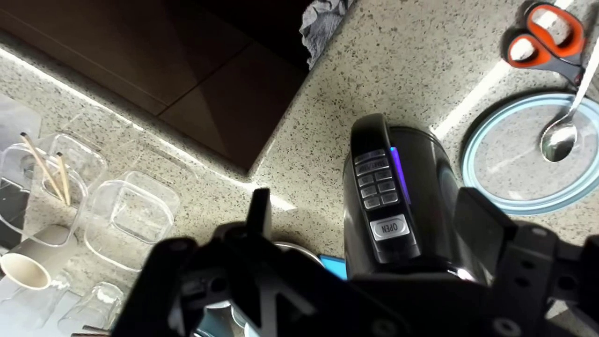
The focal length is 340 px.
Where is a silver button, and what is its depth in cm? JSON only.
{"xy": [375, 153], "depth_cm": 30.5}
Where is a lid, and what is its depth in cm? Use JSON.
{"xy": [531, 185], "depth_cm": 50.1}
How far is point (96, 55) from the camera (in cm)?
63.2
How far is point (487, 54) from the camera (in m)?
0.419
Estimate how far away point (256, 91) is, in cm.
90.5
